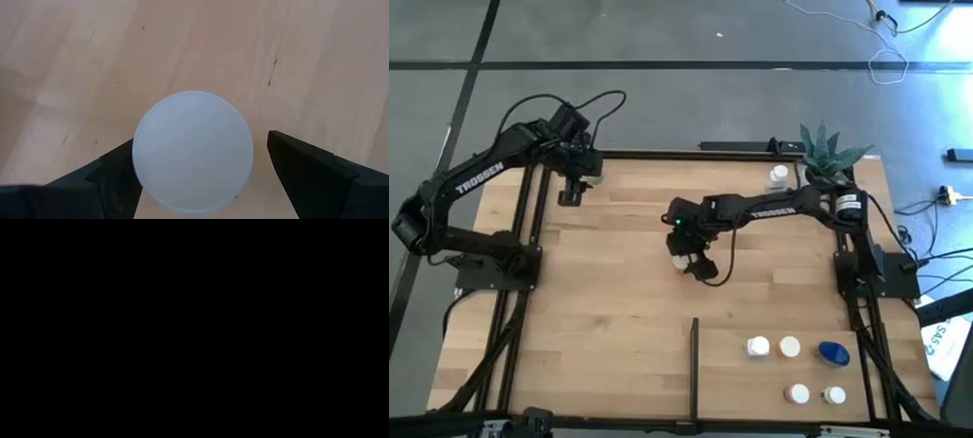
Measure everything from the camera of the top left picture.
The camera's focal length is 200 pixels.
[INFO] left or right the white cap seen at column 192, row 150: Left.
